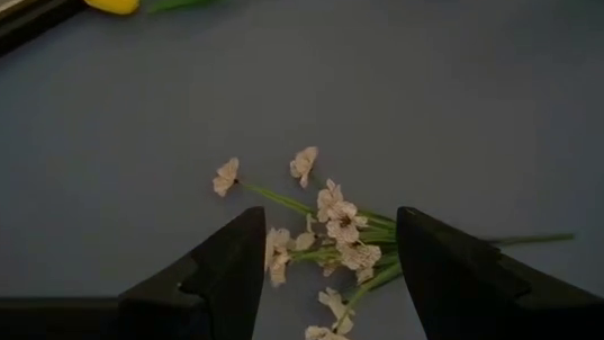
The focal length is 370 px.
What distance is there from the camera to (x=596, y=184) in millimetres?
405

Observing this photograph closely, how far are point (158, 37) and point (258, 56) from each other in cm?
9.3

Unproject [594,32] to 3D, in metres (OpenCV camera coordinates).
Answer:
(0.382, -0.180, 0.468)

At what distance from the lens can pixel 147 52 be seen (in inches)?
12.80

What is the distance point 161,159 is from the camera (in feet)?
0.996

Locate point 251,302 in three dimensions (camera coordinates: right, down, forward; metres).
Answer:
(-0.013, 0.033, 0.091)

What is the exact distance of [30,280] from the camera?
26.1 cm

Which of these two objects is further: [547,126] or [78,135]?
[547,126]

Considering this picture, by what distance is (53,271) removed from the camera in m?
0.266

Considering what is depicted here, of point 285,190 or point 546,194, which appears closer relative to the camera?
point 285,190

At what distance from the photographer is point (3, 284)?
0.842 feet

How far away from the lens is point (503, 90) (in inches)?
16.07

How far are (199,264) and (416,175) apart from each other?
0.315 metres

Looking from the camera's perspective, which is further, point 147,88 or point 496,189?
point 496,189

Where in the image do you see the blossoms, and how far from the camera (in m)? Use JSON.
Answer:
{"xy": [331, 221], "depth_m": 0.277}

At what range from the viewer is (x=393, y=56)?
0.385 metres

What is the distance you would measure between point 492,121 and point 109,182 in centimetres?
38.0

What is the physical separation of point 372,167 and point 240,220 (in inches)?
10.42
